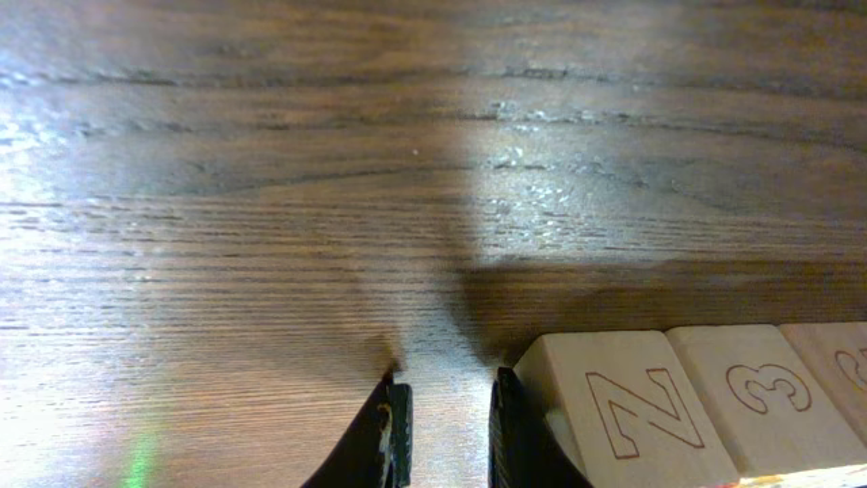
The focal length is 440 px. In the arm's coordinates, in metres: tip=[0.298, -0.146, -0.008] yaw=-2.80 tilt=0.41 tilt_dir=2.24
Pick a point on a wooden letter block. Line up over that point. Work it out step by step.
Wooden letter block: pixel (829, 344)
Where the gripper would land: (426, 382)
Error right in the picture ~ 0.089 m
Error up in the picture ~ 0.006 m
Picture right, in the arm's axes = (cos(yaw), sin(yaw)) = (cos(-2.80), sin(-2.80)) = (-0.942, -0.335)
Picture up, in the arm's axes = (-sin(yaw), cos(yaw)) = (0.335, -0.942)
Move = error right * picture right + error up * picture up = 0.089 * (-0.942, -0.335) + 0.006 * (0.335, -0.942) = (-0.082, -0.035) m
Target = tip + move = (0.298, -0.146) + (-0.082, -0.035) = (0.216, -0.181) m
Length of the move = sqrt((-0.082)**2 + (-0.035)**2) = 0.089 m
Lined up already (within 0.02 m)? 0.089 >= 0.02, so no
